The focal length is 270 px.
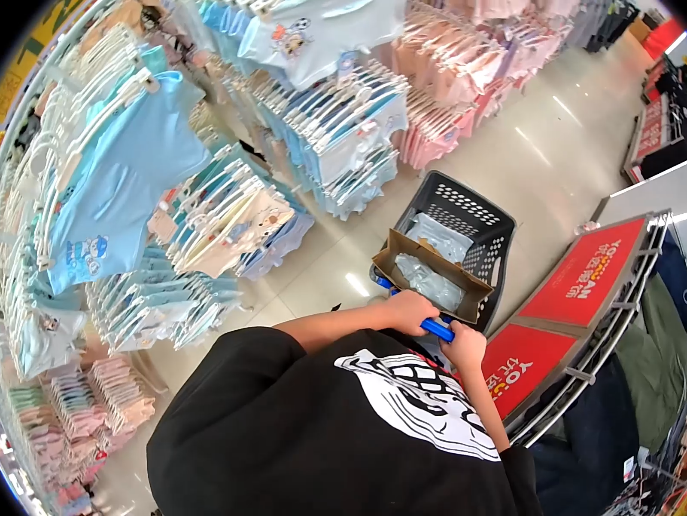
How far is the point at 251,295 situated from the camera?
4.443ft

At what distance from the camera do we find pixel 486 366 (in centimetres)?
88.6

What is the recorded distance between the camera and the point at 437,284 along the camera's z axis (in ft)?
3.080

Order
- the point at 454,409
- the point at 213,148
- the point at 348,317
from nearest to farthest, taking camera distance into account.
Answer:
the point at 454,409 → the point at 348,317 → the point at 213,148

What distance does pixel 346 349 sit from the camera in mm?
306

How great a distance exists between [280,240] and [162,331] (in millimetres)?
497

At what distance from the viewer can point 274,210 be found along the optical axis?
604 mm

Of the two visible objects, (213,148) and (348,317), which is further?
(213,148)

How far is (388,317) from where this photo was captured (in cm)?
44.7

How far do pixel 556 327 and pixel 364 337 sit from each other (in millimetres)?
772

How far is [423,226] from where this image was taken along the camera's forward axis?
1.223 metres

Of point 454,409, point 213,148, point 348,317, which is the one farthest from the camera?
point 213,148

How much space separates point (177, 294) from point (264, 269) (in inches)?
14.18

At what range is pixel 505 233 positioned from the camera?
33.13 inches

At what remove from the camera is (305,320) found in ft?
1.276

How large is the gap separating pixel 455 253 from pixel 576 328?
2.325ft

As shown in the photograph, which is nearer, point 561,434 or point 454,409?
point 454,409

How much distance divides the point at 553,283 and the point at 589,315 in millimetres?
437

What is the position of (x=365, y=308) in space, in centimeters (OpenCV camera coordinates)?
(3.7, 8.5, 44.6)

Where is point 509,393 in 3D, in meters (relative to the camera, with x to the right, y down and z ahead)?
(0.534, 0.432, 0.650)

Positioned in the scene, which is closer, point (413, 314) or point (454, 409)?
point (454, 409)

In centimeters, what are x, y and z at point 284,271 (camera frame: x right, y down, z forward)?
(-30.4, 6.6, 134.4)

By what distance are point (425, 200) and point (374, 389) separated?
1.016 metres
